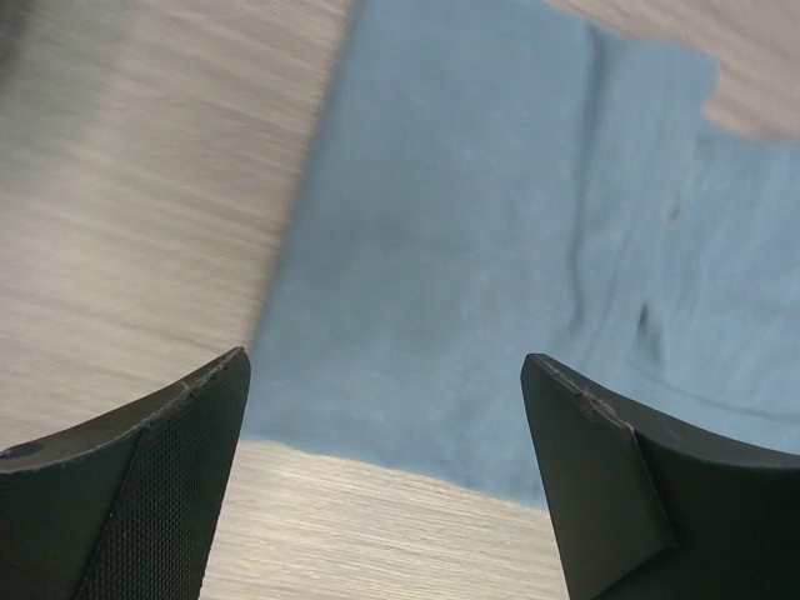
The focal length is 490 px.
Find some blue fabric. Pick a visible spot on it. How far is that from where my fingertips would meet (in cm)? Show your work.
Where the fingertips would meet: pixel (390, 363), depth ≈ 14.9 cm
Blue fabric: pixel (513, 190), depth ≈ 26.7 cm
Forward = object depth - fingertip depth = 26.7 - 14.9 = 11.8 cm
Right of the fingertips ≈ 6.4 cm
Down from the fingertips ≈ -7.9 cm
Straight-line distance = √(forward² + right² + down²) = √(11.8² + 6.4² + (-7.9)²) = 15.6 cm
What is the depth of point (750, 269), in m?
0.31
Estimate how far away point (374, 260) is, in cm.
25.8
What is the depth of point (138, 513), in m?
0.08
